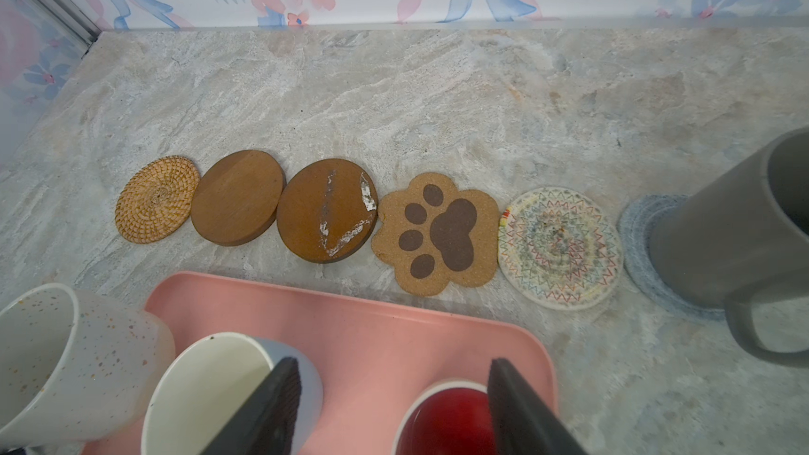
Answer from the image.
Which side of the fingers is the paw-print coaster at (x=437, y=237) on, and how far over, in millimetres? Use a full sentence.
The horizontal offset in the image from the tool tip to the paw-print coaster at (x=437, y=237) is 38 mm right.
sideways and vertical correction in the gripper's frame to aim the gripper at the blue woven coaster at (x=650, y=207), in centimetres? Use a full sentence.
It's 23.4 cm right and 5.3 cm down in the gripper's frame.
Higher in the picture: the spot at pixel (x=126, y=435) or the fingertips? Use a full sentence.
In the picture, the fingertips appear higher than the spot at pixel (x=126, y=435).
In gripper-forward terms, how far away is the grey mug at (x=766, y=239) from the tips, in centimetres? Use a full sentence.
Counting only the direction the gripper points, the grey mug at (x=766, y=239) is ahead of the jaw tips by 8.7 cm.
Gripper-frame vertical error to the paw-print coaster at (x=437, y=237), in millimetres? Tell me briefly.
Shift 87 mm down.
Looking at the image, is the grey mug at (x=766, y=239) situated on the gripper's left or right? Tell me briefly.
The grey mug at (x=766, y=239) lies to the gripper's right.
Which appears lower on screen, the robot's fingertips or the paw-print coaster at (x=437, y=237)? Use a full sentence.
In the photo, the robot's fingertips appear lower than the paw-print coaster at (x=437, y=237).
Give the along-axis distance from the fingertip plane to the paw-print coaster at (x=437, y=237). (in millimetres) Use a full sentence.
The gripper's remaining advance to be level with the paw-print coaster at (x=437, y=237) is 202 mm.
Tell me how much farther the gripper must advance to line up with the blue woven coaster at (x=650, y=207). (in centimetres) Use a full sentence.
The gripper's remaining advance to be level with the blue woven coaster at (x=650, y=207) is 19.8 cm.
